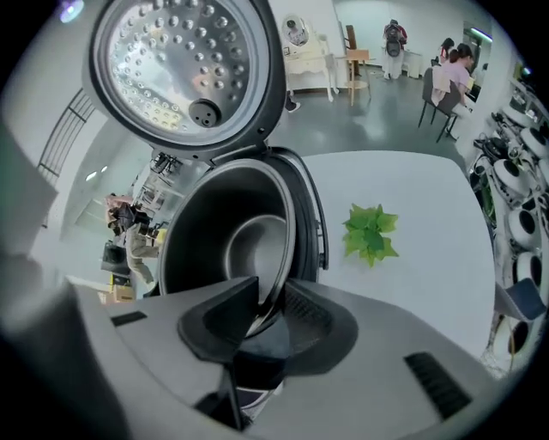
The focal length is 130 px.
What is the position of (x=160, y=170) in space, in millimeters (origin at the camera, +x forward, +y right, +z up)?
(2521, -2798, 1134)

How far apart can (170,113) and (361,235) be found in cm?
36.5

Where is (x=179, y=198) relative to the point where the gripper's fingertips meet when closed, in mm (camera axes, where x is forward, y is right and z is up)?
(2085, -1817, 405)

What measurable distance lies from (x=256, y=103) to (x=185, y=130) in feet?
0.425

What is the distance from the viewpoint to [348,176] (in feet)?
1.014

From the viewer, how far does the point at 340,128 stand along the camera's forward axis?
1.405 metres

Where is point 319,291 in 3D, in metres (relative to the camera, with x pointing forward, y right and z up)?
(0.082, 0.033, -0.054)

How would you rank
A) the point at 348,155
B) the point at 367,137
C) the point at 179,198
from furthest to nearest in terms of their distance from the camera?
1. the point at 179,198
2. the point at 367,137
3. the point at 348,155

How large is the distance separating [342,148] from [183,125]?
163.8 cm

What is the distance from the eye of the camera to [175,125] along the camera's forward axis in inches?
6.06

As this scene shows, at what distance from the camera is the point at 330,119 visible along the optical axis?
1.508 metres

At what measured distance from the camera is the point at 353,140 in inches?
50.70

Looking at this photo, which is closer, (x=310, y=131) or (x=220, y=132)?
(x=220, y=132)

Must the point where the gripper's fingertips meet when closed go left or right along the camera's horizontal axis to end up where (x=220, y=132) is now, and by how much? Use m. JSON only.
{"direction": "left", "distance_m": 0.073}

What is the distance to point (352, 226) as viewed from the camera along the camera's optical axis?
0.679 ft

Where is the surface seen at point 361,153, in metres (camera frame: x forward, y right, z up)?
(0.316, 0.260, 0.185)

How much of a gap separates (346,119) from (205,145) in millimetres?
2075

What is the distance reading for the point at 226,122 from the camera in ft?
0.510

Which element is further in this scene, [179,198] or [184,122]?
[179,198]

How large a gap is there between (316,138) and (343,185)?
1.546 m

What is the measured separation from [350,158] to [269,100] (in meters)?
0.308

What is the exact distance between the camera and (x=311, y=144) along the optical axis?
4.863 ft

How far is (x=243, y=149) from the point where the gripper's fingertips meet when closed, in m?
0.175

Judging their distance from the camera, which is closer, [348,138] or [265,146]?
[265,146]

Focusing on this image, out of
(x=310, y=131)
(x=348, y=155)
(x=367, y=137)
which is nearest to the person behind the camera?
(x=348, y=155)

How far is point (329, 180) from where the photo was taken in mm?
327
